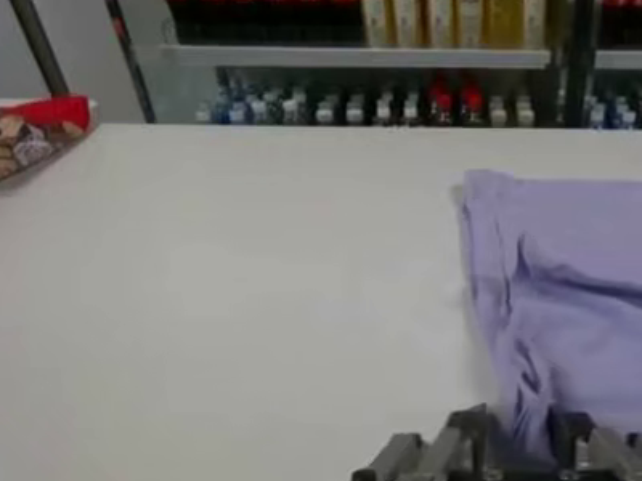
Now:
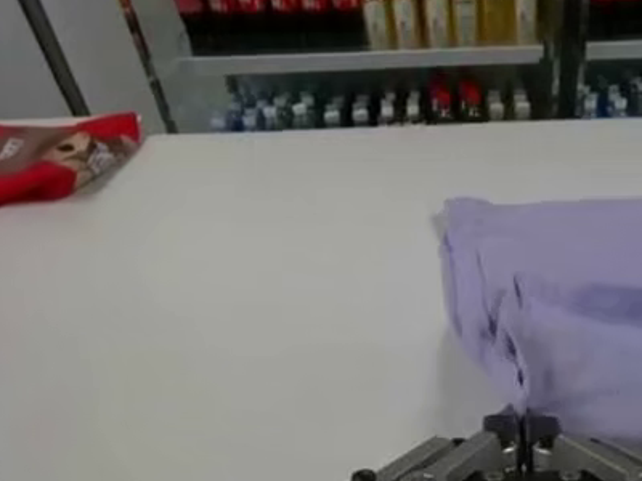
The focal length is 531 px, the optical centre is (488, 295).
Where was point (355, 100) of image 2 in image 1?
[349, 99]
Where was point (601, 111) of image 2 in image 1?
[607, 123]
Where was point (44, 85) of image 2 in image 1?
[24, 69]
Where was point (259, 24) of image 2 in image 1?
[251, 14]
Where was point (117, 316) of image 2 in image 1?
[5, 347]
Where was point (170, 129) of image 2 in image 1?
[149, 119]
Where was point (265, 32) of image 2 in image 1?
[258, 23]
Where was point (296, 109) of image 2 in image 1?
[286, 106]
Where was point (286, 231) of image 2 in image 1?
[241, 244]
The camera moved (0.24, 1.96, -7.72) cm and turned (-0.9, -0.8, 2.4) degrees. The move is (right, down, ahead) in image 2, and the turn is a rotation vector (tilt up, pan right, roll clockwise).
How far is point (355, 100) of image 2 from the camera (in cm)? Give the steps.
In image 1: (349, 99)
Lens distortion: small
Without the rotation = (349, 99) rotated by (0.9, 0.8, -2.4) degrees = (348, 96)
Disparity in x = 348 - 355 = -7 px, too small to triangulate
Depth by eye ≈ 151.8 cm
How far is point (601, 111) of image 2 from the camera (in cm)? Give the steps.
In image 1: (607, 123)
Lens distortion: small
Without the rotation = (607, 123) rotated by (0.9, 0.8, -2.4) degrees = (608, 108)
Disparity in x = 608 - 601 = 7 px, too small to triangulate
Depth by eye ≈ 148.7 cm
